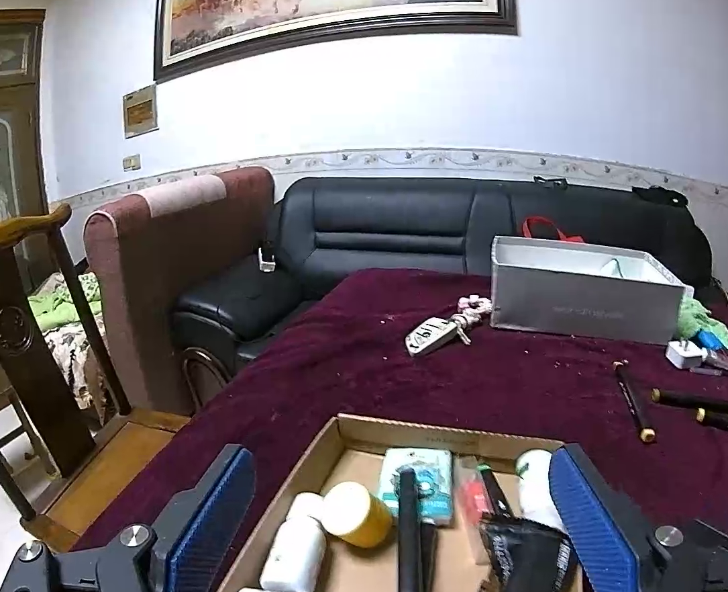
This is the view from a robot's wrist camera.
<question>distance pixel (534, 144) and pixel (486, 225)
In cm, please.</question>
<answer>about 47.2 cm</answer>
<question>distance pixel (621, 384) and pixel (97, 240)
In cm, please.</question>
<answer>about 137.4 cm</answer>
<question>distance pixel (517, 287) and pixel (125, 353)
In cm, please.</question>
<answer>about 128.2 cm</answer>
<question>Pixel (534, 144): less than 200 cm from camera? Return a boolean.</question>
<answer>true</answer>
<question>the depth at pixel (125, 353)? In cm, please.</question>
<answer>about 125.3 cm</answer>
